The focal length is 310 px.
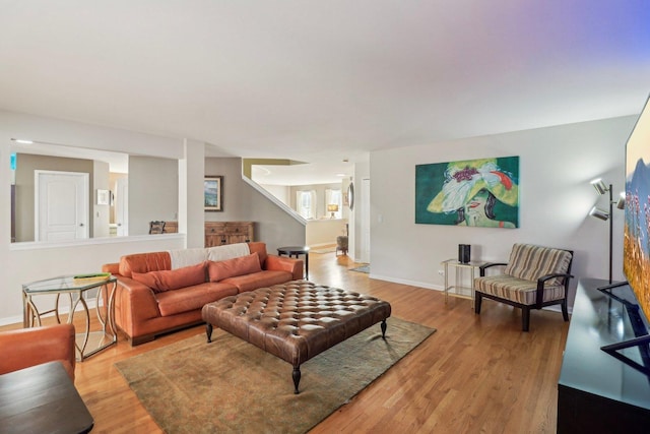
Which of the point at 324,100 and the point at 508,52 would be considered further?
the point at 324,100

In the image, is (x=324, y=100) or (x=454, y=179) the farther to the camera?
(x=454, y=179)

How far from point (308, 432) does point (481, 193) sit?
12.7ft

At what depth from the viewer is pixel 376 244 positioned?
5.78m

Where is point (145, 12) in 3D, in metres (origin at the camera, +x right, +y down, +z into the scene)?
(-0.96, -1.09, 1.67)

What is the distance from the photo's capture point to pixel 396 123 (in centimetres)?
384

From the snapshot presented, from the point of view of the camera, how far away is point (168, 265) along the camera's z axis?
3719 mm

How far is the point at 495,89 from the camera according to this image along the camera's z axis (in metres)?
2.75

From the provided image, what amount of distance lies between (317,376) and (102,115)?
366 cm

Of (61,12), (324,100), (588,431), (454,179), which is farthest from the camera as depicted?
(454,179)

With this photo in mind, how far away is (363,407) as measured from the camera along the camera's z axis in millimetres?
2098

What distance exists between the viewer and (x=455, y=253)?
4809mm

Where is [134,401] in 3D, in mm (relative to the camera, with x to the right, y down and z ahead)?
(-1292, 1254, 2123)

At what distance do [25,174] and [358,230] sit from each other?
6935 millimetres

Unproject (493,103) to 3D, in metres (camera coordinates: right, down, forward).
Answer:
(1.66, -1.12, 3.09)

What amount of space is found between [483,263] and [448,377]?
226 centimetres

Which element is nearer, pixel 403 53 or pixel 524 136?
pixel 403 53

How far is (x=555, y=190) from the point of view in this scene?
3928 millimetres

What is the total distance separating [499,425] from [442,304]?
242 centimetres

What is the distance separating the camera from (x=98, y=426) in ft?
6.22

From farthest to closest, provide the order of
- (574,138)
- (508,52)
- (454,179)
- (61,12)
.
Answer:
1. (454,179)
2. (574,138)
3. (508,52)
4. (61,12)

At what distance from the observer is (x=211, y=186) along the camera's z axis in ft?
22.3

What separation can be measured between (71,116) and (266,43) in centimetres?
312
